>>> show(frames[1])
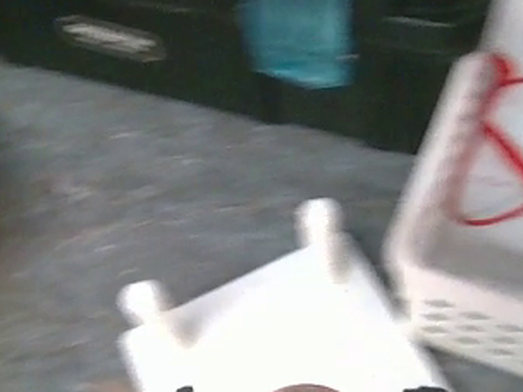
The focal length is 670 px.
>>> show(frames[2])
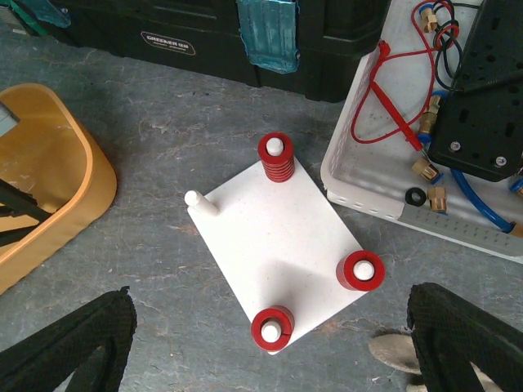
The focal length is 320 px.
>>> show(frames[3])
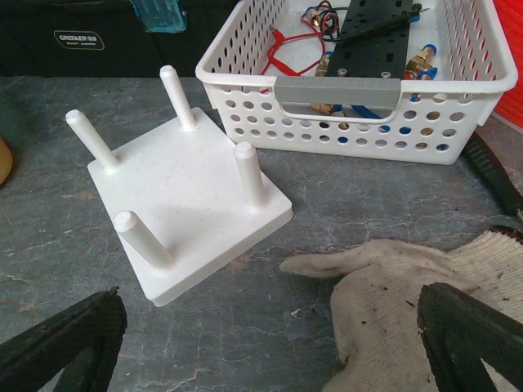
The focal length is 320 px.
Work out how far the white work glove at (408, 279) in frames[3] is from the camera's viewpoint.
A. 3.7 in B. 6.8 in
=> B
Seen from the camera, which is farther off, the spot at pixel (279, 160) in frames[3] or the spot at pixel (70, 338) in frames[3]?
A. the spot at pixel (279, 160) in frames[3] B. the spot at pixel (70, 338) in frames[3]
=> A
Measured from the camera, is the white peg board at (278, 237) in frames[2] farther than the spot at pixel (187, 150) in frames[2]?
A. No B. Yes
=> A
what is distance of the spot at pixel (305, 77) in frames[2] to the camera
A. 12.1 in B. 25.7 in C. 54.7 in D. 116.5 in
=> A
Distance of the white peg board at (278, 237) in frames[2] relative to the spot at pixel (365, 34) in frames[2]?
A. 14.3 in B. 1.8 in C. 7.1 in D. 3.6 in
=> C
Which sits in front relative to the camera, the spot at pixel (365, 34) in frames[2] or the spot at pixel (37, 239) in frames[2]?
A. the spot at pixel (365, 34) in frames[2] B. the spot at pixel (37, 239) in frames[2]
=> A
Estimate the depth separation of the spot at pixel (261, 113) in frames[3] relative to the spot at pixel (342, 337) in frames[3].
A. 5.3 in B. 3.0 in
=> B
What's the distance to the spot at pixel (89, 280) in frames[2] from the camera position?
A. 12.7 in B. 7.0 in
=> A
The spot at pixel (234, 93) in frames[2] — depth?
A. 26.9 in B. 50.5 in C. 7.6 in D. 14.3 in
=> D
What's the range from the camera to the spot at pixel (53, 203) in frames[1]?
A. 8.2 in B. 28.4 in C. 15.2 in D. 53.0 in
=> C
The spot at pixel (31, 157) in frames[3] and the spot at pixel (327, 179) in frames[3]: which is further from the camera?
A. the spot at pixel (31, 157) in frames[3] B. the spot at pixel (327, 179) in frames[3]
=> A
